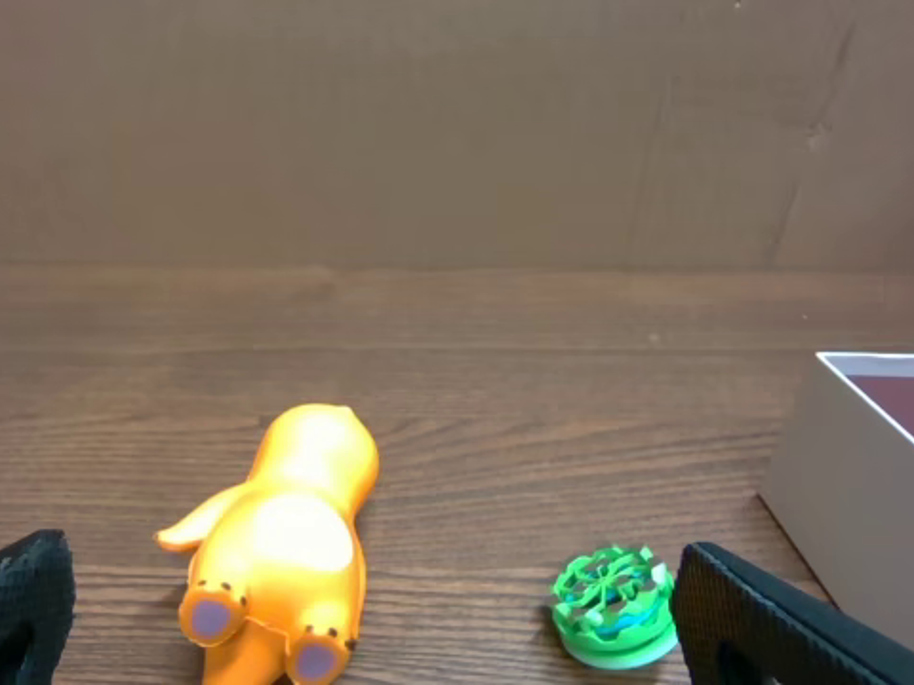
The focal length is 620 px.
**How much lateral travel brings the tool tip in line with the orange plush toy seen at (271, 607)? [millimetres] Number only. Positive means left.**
+36

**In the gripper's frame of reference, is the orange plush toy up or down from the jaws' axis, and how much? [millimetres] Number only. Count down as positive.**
+100

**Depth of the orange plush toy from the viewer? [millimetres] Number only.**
209

